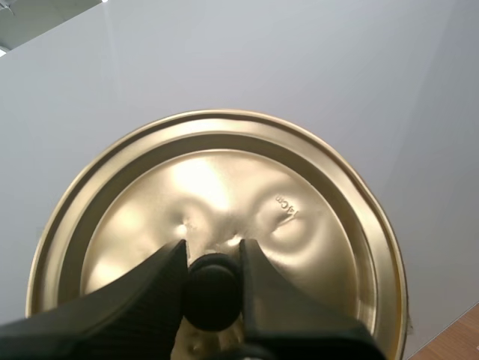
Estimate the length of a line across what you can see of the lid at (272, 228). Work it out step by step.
Real span ≈ 16.3 cm
Opposite edges: (59, 203), (397, 244)
Apparent span = √((397 - 59)² + (244 - 203)²) = 340 px
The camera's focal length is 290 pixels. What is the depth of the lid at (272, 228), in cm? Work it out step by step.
Distance from the camera = focal length × real span / apparent span = 290 × 16.3 / 340 = 13.9 cm
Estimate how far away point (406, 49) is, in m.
0.471
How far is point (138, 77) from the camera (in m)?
0.422
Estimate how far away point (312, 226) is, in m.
0.145
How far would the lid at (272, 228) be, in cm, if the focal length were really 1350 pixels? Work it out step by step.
Distance from the camera = focal length × real span / apparent span = 1350 × 16.3 / 340 = 64.7 cm
